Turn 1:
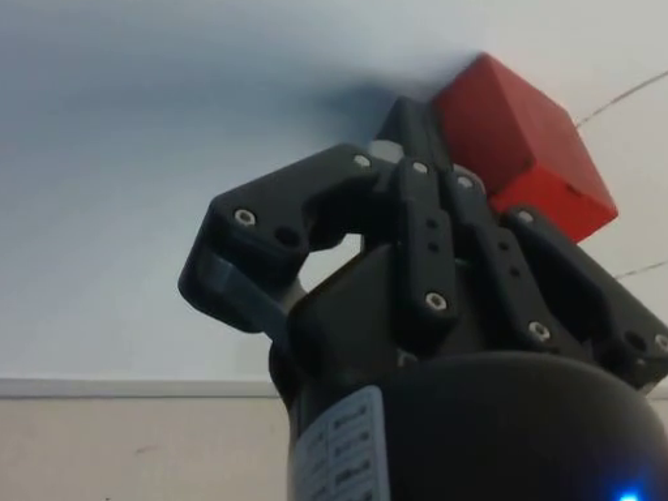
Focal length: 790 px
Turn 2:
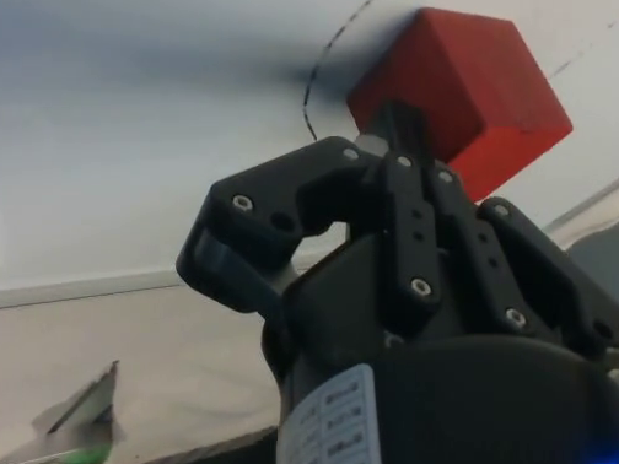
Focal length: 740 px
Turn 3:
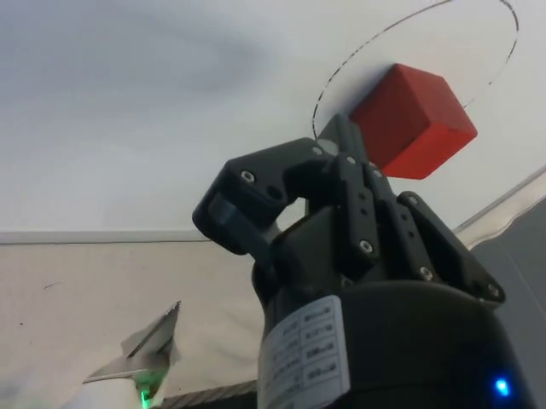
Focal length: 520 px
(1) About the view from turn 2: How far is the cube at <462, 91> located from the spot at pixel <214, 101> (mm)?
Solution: 94 millimeters
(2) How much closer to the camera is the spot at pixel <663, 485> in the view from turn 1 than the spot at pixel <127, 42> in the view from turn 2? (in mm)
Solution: 122 millimeters
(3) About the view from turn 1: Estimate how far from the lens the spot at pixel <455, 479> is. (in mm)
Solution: 103 millimeters
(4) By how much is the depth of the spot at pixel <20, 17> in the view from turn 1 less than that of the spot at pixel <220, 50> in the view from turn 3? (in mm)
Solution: 47 millimeters
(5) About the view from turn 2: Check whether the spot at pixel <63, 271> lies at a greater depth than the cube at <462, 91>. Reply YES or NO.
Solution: YES
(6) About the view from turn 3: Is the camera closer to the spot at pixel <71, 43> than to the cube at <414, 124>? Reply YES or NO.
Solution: YES
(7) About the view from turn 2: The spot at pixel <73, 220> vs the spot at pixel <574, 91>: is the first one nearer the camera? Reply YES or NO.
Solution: YES
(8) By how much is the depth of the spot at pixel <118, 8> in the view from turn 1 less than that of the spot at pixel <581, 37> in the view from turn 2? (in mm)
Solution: 82 millimeters
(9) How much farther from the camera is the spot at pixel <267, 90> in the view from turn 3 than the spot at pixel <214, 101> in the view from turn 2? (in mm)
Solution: 43 millimeters
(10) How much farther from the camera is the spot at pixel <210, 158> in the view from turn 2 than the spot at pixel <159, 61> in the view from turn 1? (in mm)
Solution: 56 millimeters
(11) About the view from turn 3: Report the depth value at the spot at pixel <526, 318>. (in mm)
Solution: 1020 millimeters
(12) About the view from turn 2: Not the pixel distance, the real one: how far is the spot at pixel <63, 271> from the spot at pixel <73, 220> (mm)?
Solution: 49 millimeters
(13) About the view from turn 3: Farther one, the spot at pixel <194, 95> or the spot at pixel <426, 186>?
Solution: The spot at pixel <426, 186>
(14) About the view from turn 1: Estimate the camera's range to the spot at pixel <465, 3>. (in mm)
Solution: 259 millimeters
